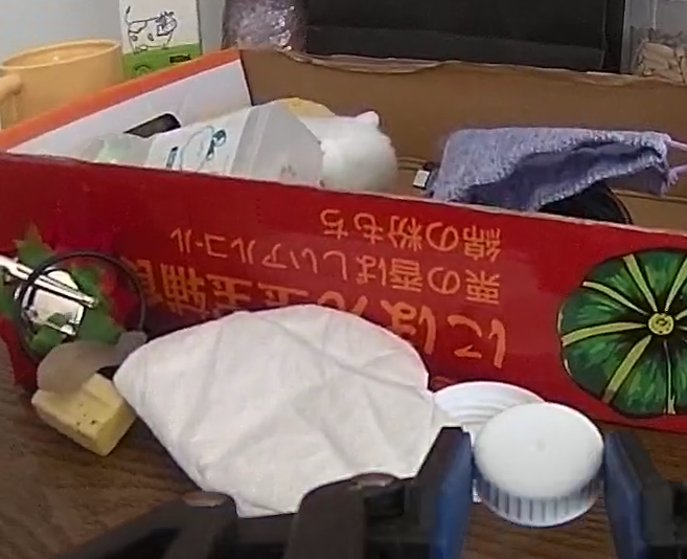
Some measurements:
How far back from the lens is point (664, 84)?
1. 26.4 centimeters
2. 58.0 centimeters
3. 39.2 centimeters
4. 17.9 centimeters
3. 39.2 centimeters
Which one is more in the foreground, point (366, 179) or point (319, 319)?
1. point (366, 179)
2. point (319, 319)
2. point (319, 319)
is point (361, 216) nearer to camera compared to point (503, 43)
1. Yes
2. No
1. Yes
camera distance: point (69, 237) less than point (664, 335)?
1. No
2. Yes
1. No
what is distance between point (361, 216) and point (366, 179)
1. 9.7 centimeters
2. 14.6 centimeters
1. 9.7 centimeters
